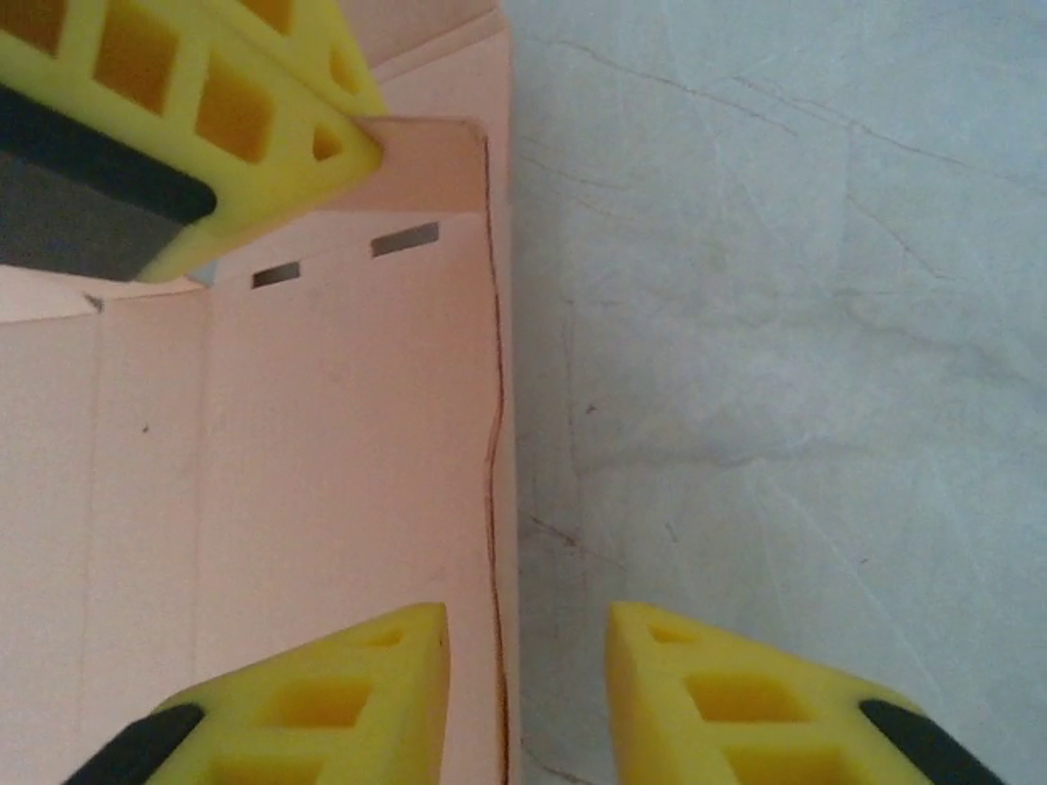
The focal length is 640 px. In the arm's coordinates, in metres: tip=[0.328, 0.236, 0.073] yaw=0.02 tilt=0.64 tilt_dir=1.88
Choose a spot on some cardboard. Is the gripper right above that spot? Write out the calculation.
Cardboard: pixel (246, 466)
Spot straight below the gripper: (578, 580)
Gap right in the image ≈ -0.088 m
Gap up in the image ≈ 0.029 m
Image right, in the arm's axes = (cos(yaw), sin(yaw)) = (cos(0.02), sin(0.02)) = (1.000, 0.020)
Image up, in the arm's axes = (-sin(yaw), cos(yaw)) = (-0.020, 1.000)
Move = gap right × image right + gap up × image up = -0.088 × (1.000, 0.020) + 0.029 × (-0.020, 1.000) = (-0.089, 0.027) m
Target = tip + move = (0.328, 0.236) + (-0.089, 0.027) = (0.239, 0.263) m
Length of the move = √((-0.089)² + 0.027²) = 0.093 m
Lined up (within 0.02 m)? 0.093 ≥ 0.02, so no
